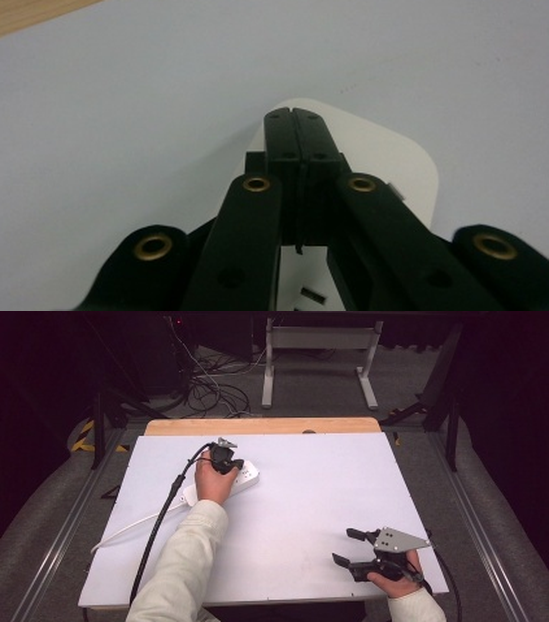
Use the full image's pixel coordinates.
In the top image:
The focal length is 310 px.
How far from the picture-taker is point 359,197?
0.238ft

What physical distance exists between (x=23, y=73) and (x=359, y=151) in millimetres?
172

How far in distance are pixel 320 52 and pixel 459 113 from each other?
0.268ft

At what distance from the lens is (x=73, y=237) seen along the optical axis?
0.124 meters

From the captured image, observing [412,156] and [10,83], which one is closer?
[412,156]

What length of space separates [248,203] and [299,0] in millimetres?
172

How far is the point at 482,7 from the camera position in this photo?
208mm

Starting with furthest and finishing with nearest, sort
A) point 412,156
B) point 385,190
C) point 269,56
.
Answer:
point 269,56 > point 412,156 > point 385,190

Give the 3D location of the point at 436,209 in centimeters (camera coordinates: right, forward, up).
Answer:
(7.4, 14.3, -2.5)

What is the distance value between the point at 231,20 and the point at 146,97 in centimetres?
7.1

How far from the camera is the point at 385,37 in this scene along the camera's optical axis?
7.43 inches

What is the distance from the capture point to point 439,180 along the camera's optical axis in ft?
0.491

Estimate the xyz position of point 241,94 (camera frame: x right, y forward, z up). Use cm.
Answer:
(-1.7, 16.1, 3.2)

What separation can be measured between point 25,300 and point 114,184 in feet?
0.166

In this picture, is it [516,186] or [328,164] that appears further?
[516,186]

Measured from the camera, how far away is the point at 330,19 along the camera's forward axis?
19.3 cm

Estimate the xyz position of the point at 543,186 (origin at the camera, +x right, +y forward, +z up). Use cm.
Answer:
(13.0, 15.2, -1.5)

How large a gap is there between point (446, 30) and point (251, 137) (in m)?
0.146

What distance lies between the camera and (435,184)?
11.4 cm

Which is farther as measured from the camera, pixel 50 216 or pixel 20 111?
pixel 20 111

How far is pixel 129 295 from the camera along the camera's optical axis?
0.051m

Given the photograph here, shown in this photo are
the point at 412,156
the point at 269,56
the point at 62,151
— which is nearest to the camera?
the point at 412,156

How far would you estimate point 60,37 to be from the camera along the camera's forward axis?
0.172 m
